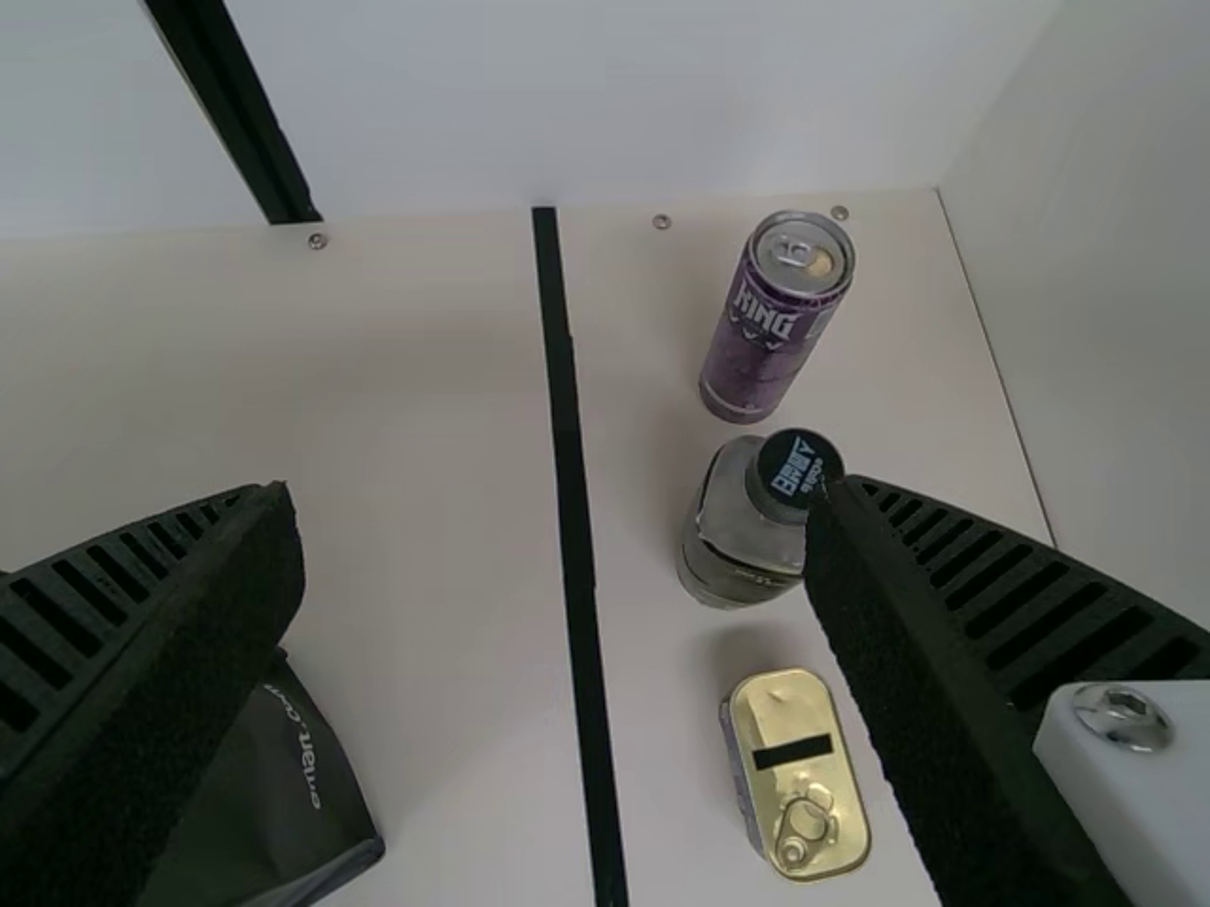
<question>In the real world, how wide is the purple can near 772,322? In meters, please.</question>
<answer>Approximately 0.054 meters.</answer>
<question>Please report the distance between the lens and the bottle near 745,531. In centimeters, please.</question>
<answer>Approximately 34.0 centimeters.</answer>
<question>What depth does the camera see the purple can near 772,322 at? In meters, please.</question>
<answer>Approximately 0.387 meters.</answer>
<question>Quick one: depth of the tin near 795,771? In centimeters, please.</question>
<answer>Approximately 38.1 centimeters.</answer>
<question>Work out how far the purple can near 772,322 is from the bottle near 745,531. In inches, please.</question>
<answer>Approximately 4.6 inches.</answer>
